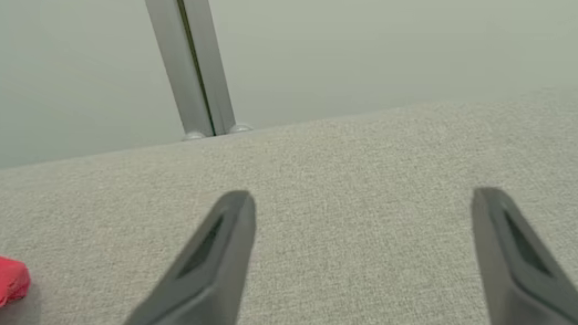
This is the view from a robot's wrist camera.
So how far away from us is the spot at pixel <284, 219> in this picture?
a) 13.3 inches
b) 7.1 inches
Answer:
a
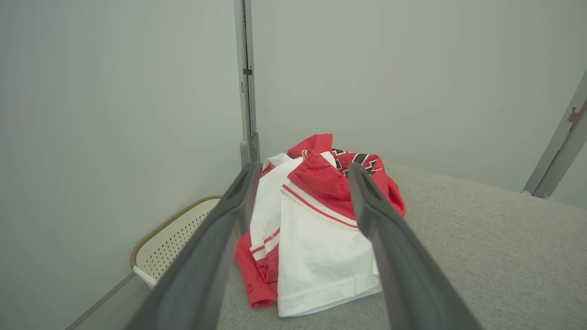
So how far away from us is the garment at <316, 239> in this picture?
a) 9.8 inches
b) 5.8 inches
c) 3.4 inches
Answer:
a
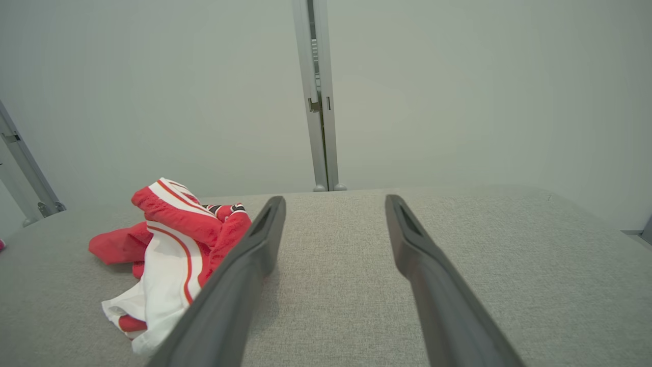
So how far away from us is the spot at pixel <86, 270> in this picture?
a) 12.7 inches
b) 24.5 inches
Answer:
a
